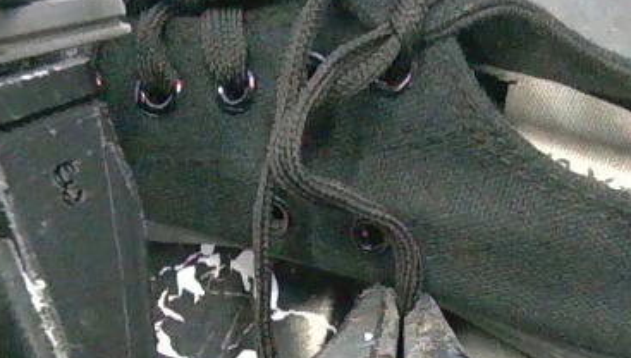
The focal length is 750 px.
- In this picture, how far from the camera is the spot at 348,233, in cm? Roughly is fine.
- 14 centimetres
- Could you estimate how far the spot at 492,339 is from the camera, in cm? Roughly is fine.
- 17 centimetres
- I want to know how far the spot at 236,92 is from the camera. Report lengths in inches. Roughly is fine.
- 6 inches
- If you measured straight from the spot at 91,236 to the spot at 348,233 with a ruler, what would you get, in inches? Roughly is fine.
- 2 inches
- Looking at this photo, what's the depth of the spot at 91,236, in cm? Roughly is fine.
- 11 centimetres
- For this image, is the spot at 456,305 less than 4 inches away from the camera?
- no
